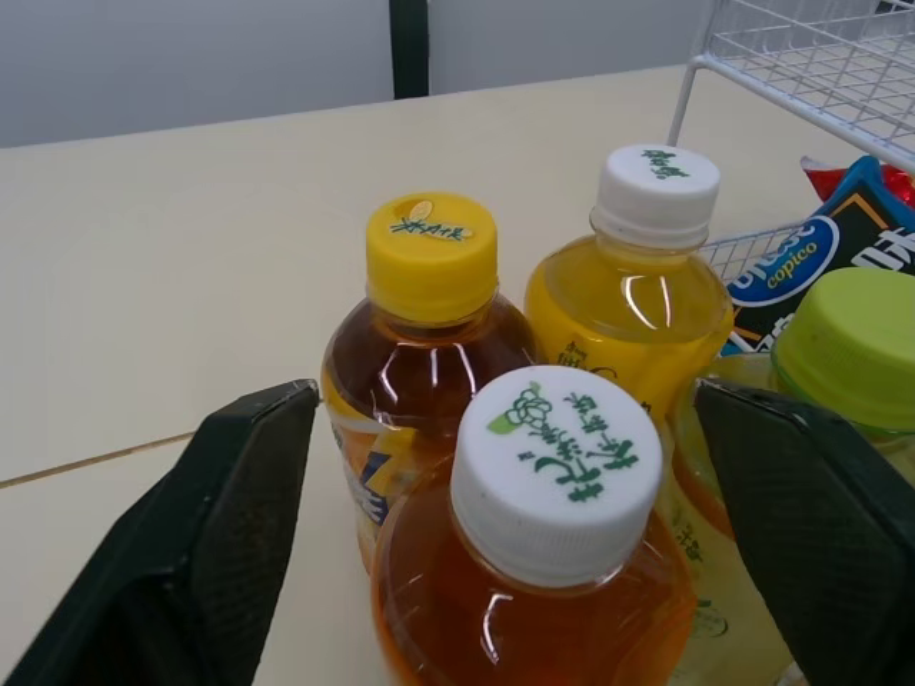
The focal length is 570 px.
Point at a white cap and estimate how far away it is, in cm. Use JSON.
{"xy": [554, 489], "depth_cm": 6.9}
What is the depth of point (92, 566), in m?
0.058
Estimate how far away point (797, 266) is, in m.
0.238
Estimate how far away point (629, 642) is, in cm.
8.7
